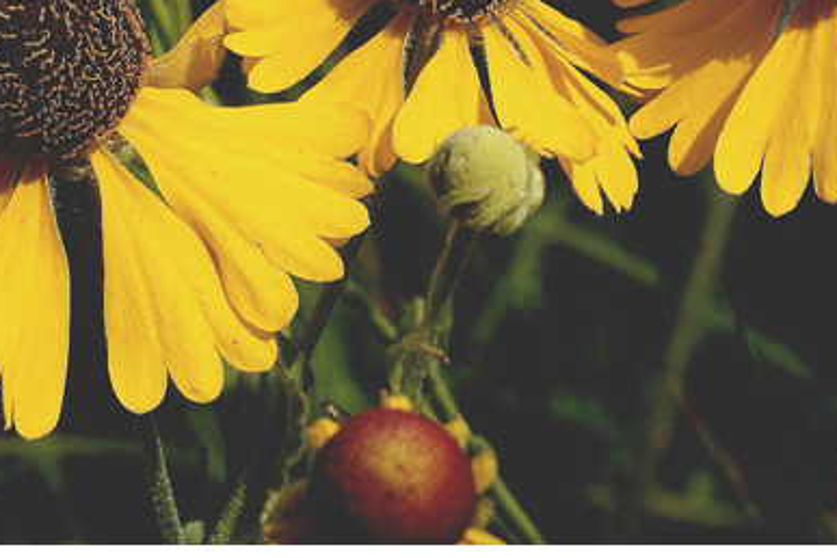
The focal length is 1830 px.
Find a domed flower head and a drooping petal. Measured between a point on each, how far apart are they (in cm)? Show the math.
Domed flower head: at (152, 251), depth ≈ 12.5 cm
Drooping petal: at (7, 316), depth ≈ 12.2 cm
Gap in the image plane ≈ 1.0 cm
Depth gap = 12.5 - 12.2 = 0.3 cm
Distance = sqrt(gap in the image plane^2 + depth gap^2) = sqrt(1.0^2 + 0.3^2) = 1.0 cm
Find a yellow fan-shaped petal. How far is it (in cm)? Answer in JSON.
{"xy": [165, 299], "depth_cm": 12.2}
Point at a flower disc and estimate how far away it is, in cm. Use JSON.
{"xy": [42, 50], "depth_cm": 12.3}
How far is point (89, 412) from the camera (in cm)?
17.9
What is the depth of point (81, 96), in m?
0.124
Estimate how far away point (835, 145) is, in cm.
13.4
